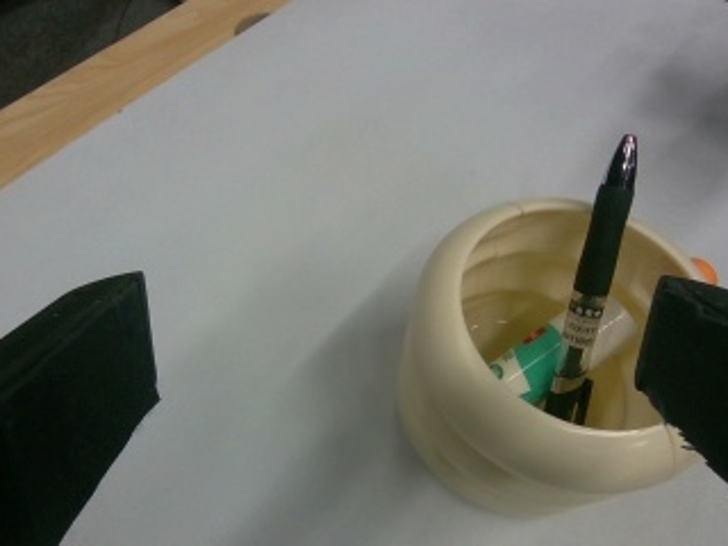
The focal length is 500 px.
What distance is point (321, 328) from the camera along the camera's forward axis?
0.258 metres

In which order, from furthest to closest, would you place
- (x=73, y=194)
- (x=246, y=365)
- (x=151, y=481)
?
(x=73, y=194), (x=246, y=365), (x=151, y=481)

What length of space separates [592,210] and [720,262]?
0.163m

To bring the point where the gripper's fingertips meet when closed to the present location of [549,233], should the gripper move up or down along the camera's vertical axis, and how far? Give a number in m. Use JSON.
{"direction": "up", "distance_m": 0.023}

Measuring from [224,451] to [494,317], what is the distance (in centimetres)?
14.5

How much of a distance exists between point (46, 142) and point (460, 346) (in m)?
0.348

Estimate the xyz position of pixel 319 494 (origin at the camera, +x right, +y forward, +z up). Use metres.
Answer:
(-0.020, 0.217, -0.098)

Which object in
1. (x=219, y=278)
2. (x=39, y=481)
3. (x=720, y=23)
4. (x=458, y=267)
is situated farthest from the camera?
(x=720, y=23)

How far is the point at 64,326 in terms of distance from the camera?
0.068 meters

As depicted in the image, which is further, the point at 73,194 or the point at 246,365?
the point at 73,194

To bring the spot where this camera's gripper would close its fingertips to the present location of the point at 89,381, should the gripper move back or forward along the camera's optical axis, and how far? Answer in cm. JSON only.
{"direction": "back", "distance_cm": 4.3}

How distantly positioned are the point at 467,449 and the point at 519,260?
0.280ft

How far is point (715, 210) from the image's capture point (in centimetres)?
30.6

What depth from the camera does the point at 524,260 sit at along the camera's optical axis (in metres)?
0.213

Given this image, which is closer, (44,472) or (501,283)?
(44,472)

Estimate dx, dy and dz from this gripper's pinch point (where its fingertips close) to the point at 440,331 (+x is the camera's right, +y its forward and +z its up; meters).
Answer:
(0.018, 0.042, -0.010)

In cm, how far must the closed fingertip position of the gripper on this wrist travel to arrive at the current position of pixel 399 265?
16.7

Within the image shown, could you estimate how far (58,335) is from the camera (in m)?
0.066

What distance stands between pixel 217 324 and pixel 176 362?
0.028m

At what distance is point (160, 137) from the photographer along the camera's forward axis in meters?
0.327

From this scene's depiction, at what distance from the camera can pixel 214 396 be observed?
23.8 cm

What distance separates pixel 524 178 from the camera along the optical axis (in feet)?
1.032

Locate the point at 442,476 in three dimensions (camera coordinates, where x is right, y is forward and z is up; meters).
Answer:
(0.033, 0.208, -0.086)

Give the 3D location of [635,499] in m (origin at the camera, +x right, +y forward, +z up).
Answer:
(0.121, 0.221, -0.101)

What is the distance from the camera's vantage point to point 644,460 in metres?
0.137

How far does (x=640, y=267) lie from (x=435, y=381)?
0.092m

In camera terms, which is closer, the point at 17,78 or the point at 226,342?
the point at 226,342
